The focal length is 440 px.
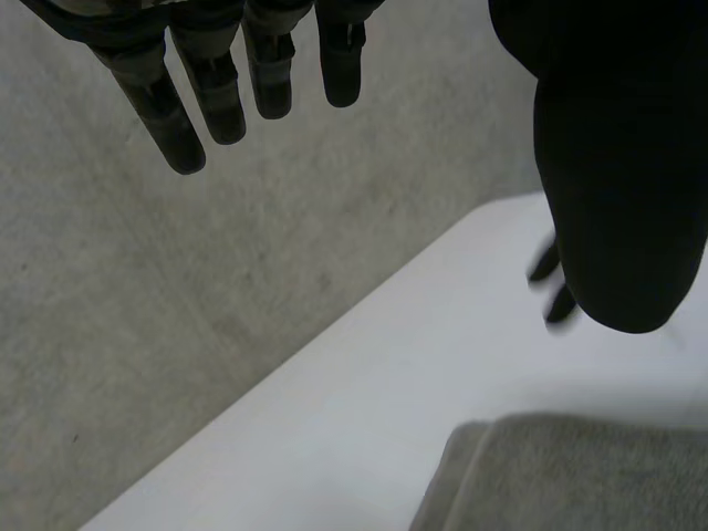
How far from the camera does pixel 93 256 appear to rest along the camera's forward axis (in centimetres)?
57.4

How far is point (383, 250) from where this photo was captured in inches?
33.15

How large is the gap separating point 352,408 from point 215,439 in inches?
8.83

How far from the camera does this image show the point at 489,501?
12.08 inches

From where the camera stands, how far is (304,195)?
29.51 inches

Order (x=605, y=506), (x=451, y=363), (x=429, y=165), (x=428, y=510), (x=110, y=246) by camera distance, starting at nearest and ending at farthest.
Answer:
(x=605, y=506), (x=428, y=510), (x=451, y=363), (x=110, y=246), (x=429, y=165)

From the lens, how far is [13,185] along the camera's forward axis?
528 millimetres

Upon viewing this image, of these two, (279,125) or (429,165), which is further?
(429,165)

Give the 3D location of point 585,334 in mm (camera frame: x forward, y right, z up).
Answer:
(418, 223, -64)

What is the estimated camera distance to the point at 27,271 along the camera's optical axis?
0.534 meters

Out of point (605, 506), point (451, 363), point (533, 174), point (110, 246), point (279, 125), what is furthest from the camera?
point (533, 174)

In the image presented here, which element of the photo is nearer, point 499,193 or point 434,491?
point 434,491

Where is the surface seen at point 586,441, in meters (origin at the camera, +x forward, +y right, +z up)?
(0.313, 0.168, -0.126)

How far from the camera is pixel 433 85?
92.4cm

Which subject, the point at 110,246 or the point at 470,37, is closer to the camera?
the point at 110,246

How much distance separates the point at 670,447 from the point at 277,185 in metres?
0.611

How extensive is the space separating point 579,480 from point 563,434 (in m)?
0.043

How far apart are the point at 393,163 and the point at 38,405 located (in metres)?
0.685

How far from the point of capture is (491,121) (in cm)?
102.8

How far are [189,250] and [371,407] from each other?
358 millimetres

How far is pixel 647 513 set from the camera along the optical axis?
25.1 centimetres

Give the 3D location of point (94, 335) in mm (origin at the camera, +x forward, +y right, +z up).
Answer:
(572, -346, -89)

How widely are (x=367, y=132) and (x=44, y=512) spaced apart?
0.756 metres
